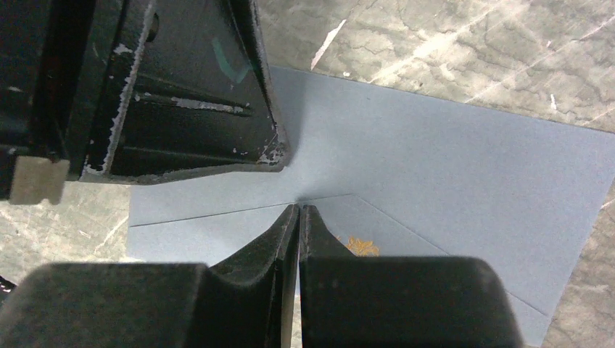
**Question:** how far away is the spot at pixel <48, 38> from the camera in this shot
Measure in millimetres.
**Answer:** Depth: 49 millimetres.

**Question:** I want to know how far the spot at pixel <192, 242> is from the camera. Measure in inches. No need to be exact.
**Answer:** 6 inches or so.

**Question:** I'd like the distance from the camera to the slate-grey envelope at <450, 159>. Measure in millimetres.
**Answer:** About 144 millimetres.

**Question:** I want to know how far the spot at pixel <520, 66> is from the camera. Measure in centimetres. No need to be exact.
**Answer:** Looks like 13 centimetres.

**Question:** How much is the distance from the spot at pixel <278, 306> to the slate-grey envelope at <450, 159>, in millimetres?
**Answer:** That's roughly 106 millimetres.

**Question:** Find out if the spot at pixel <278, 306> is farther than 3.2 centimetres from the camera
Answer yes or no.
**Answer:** yes

